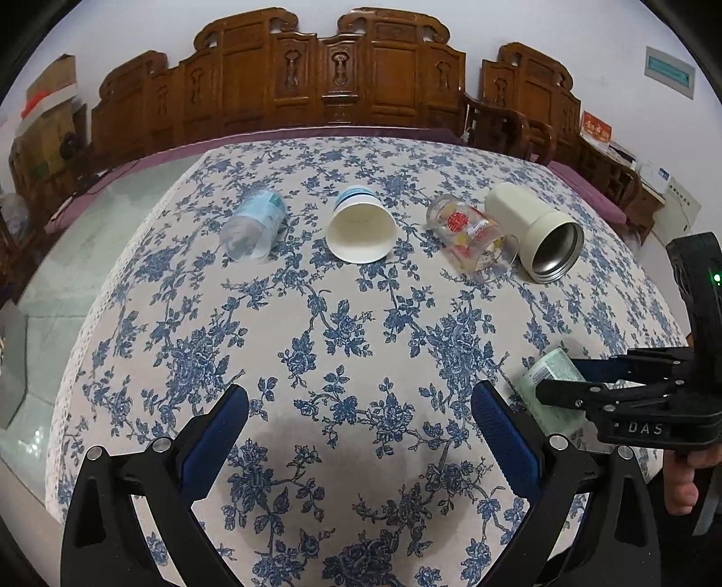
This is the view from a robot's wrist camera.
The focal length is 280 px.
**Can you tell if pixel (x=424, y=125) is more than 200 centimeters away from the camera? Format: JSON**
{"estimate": false}

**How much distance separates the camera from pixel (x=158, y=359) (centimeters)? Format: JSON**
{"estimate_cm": 20.2}

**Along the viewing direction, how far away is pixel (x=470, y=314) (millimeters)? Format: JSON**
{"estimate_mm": 256}

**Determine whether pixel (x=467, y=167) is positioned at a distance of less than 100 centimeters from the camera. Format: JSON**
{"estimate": true}

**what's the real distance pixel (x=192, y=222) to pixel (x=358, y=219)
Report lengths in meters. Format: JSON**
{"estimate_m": 0.259}

